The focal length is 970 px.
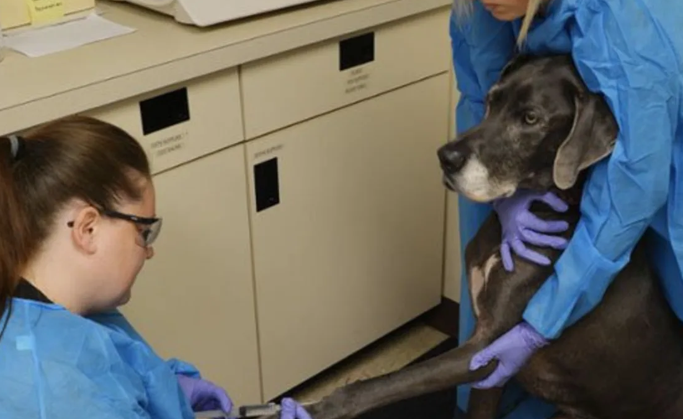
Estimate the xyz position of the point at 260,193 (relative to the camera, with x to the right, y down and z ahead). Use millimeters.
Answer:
(-168, -34, 2013)

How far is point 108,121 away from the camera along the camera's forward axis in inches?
67.2

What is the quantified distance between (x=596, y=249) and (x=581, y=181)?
142mm

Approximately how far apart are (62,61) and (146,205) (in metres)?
0.58

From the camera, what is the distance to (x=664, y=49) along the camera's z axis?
1.38m

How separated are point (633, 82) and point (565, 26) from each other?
0.51 ft

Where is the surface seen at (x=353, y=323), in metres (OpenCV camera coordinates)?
(0.03, 0.28, 2.37)

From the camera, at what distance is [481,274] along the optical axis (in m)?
1.66

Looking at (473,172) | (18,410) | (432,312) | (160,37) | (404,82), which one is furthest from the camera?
(432,312)

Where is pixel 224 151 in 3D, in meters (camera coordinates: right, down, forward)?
(-0.23, -0.11, 1.90)

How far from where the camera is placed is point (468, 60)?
5.70 ft

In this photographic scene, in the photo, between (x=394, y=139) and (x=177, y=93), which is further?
(x=394, y=139)

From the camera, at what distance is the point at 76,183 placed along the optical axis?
3.85 ft

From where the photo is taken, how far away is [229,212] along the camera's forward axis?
6.44 ft

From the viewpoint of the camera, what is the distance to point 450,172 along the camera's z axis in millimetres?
1546

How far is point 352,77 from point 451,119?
35cm

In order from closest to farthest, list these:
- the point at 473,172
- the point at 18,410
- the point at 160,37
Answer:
the point at 18,410 → the point at 473,172 → the point at 160,37

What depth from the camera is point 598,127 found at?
4.70ft

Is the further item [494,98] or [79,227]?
[494,98]

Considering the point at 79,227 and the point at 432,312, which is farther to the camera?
the point at 432,312

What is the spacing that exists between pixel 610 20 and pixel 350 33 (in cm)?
74

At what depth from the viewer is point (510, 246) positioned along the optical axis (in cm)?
159

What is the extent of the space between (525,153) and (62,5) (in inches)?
39.5
